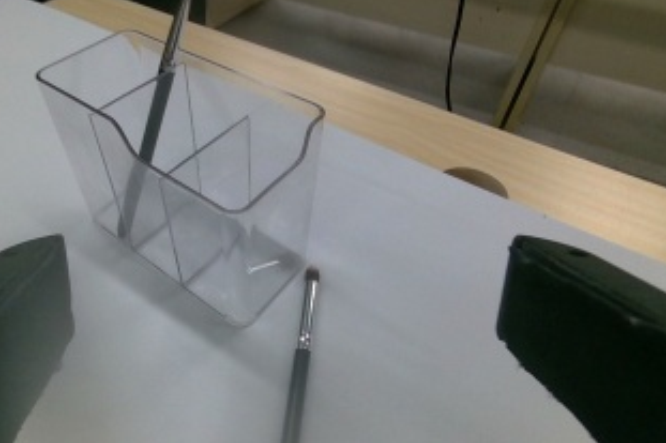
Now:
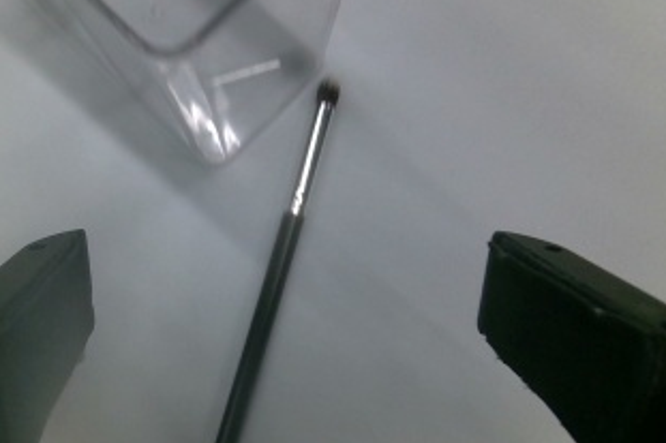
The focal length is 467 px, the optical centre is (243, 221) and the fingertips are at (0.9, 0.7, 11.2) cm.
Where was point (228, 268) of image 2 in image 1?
[258, 394]
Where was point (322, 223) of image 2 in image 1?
[324, 357]
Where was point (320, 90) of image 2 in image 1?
[307, 273]
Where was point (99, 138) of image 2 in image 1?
[158, 314]
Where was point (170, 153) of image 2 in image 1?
[208, 321]
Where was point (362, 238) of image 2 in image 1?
[356, 364]
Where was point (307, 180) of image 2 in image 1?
[310, 323]
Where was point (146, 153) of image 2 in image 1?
[192, 321]
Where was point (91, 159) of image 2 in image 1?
[151, 328]
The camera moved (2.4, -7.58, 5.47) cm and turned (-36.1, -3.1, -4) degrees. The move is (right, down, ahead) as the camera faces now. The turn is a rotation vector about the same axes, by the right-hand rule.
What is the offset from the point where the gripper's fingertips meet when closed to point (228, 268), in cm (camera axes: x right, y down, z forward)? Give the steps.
In image 1: (258, 394)
Lens distortion: small
With the camera's turn undone = (258, 394) rotated by (36.1, 3.1, 4) degrees = (282, 91)
Disparity in y = 91 - 268 = -177 px
Pixels from centre = 91 - 221 = -130 px
Depth = (focal length · move down - pixels from centre · move ahead) / disparity = (467 · (-7.58) - (-130) · 5.47) / (-177) = (-3539.86 - (-711.1)) / (-177) = -2828.76 / (-177) = 16.0 cm
Right of the camera = (x - centre x) · depth / focal length = (228 - 243) · 16.0 / 467 = -0.5 cm
Down from the camera = (y - centre y) · depth / focal length = (268 - 221) · 16.0 / 467 = 1.6 cm
From the fingertips = (right, down, depth) - fingertips = (-0.5, 1.6, 16.0) - (0.9, 0.7, 11.2) = (-1.4, 0.9, 4.8) cm
Is that point where the fingertips would close? no
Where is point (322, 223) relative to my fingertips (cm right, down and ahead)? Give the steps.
In image 1: (324, 357)
Lens distortion: small
With the camera's turn undone = (324, 357) rotated by (36.1, 3.1, 4) degrees = (354, 59)
Disparity in y = 59 - 223 = -164 px
Pixels from centre = 59 - 221 = -162 px
Depth = (focal length · move down - pixels from centre · move ahead) / disparity = (467 · (-7.58) - (-162) · 5.47) / (-164) = (-3539.86 - (-886.14)) / (-164) = -2653.72 / (-164) = 16.2 cm
Right of the camera = (x - centre x) · depth / focal length = (322 - 243) · 16.2 / 467 = 2.7 cm
Down from the camera = (y - centre y) · depth / focal length = (223 - 221) · 16.2 / 467 = 0.1 cm
From the fingertips = (right, down, depth) - fingertips = (2.7, 0.1, 16.2) - (0.9, 0.7, 11.2) = (1.8, -0.6, 5.0) cm
Is that point where the fingertips would close? no
